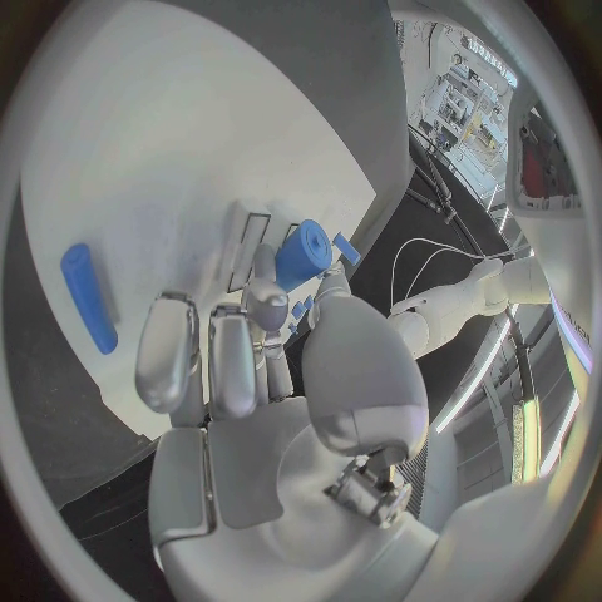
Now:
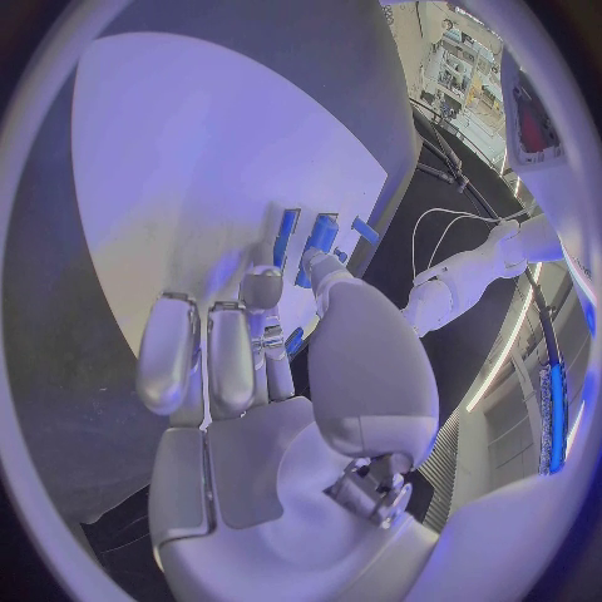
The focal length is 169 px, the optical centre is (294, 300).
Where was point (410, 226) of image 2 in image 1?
[392, 252]
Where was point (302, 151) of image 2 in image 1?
[281, 147]
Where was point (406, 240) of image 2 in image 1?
[388, 264]
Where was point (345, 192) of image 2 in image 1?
[328, 205]
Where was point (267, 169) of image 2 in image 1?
[234, 161]
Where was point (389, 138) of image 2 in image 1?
[382, 157]
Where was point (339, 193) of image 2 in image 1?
[321, 205]
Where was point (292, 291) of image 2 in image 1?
hidden
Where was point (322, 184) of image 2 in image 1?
[302, 191]
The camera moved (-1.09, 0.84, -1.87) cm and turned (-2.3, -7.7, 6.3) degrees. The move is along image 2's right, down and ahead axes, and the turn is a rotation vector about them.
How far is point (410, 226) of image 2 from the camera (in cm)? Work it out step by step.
Same point in image 1: (392, 252)
Lens distortion: too large to triangulate
Depth by eye ≈ 58.0 cm
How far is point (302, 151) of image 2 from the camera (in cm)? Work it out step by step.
Same point in image 1: (281, 147)
Lens distortion: too large to triangulate
Depth by eye ≈ 10.5 cm
